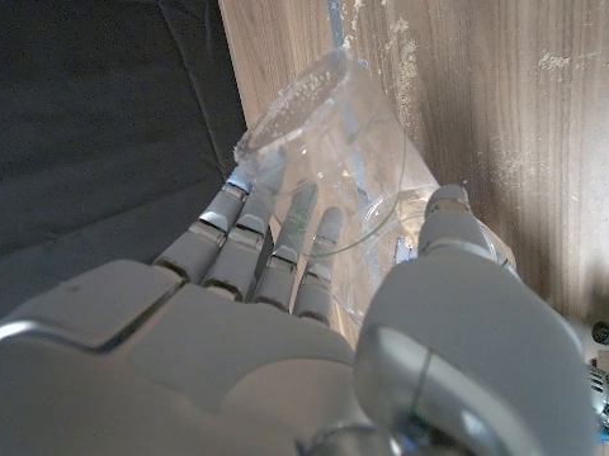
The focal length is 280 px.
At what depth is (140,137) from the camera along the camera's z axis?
0.461 m

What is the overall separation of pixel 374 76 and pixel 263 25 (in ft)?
0.789

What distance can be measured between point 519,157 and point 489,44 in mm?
106

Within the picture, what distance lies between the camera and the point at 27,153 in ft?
1.219

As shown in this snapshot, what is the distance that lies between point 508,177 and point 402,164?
0.262m

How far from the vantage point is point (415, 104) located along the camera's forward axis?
0.347 metres

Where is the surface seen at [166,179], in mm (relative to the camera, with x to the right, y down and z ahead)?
(-239, -78, 489)

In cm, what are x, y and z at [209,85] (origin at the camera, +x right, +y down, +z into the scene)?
(-18.1, -25.2, 54.6)

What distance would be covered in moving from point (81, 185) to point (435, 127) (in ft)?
1.600

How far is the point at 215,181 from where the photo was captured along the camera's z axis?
55.1 cm

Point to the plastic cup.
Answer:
(322, 165)

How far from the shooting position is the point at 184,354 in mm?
54

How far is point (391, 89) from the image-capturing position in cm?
36.3

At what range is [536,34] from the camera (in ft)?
0.846

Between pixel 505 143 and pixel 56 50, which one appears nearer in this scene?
pixel 505 143

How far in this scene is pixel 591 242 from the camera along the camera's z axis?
0.268 m

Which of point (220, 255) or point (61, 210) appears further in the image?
point (61, 210)
